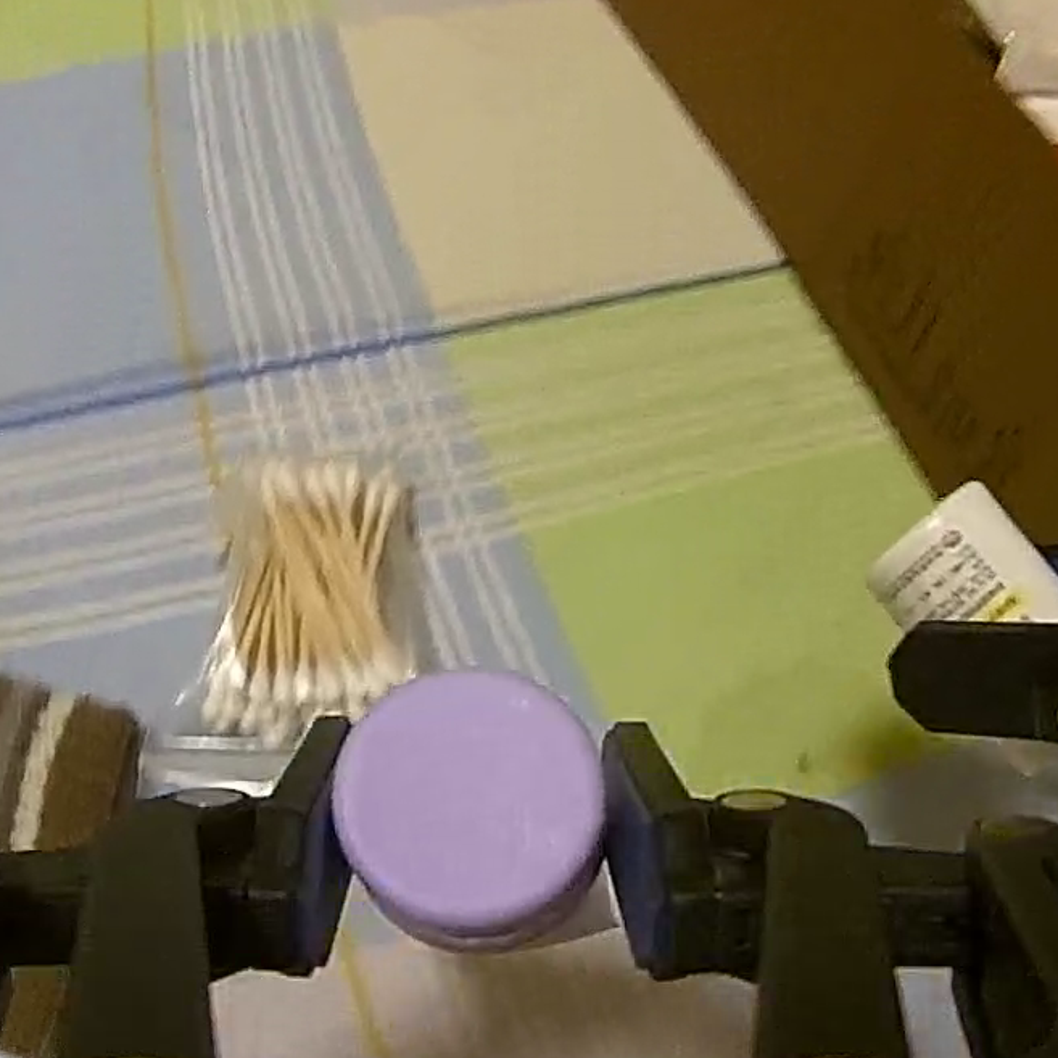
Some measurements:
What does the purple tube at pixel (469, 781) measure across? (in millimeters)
27 millimeters

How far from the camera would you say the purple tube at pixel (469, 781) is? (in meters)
0.12 meters

